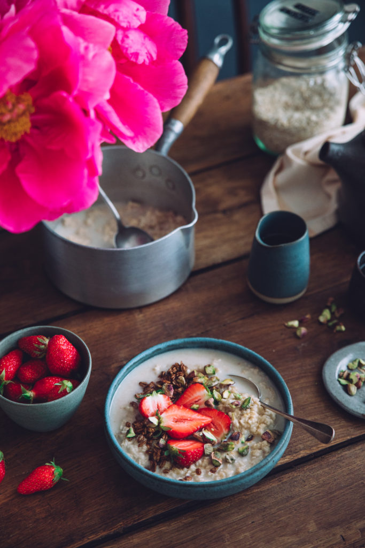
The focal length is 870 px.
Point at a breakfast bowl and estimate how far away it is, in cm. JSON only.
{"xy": [242, 424], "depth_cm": 77.6}
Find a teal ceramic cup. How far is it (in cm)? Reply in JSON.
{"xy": [279, 258], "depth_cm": 86.9}
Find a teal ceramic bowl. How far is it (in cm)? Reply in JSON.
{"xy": [197, 486], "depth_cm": 72.3}
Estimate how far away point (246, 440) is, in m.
0.767
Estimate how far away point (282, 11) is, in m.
1.013
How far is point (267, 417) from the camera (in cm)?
78.0
